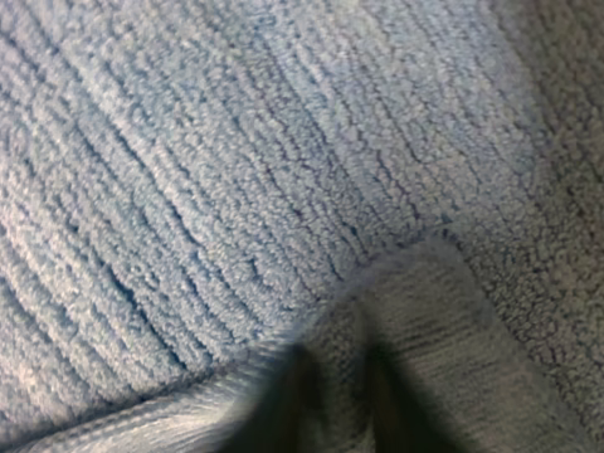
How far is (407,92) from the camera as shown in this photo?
0.09m

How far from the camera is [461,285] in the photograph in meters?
0.09

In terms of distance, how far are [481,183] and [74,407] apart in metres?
0.11

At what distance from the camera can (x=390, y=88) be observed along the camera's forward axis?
0.287 feet

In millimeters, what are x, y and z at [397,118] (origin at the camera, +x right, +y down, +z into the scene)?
(21, -24, 89)

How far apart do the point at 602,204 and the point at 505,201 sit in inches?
0.89

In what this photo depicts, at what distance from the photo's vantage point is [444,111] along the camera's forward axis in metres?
0.09

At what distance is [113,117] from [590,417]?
0.14 m

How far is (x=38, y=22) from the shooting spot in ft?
0.30

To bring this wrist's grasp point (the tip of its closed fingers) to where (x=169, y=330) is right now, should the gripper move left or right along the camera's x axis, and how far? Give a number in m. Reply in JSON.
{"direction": "left", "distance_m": 0.038}

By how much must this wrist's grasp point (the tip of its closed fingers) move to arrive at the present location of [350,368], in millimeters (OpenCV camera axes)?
(5, 0, 4)

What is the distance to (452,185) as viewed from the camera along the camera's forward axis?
0.295 ft

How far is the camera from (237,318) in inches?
3.88

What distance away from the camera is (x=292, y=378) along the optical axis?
0.252 feet

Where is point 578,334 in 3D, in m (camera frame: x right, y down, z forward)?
(0.067, 0.026, 0.093)

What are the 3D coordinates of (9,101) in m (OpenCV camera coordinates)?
(-0.064, -0.028, 0.094)

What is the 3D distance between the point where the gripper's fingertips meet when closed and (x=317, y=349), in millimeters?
7

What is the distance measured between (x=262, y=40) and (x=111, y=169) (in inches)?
1.76

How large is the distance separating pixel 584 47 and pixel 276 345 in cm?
9.6

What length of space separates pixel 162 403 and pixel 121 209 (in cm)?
4.8

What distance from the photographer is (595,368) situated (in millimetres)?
94
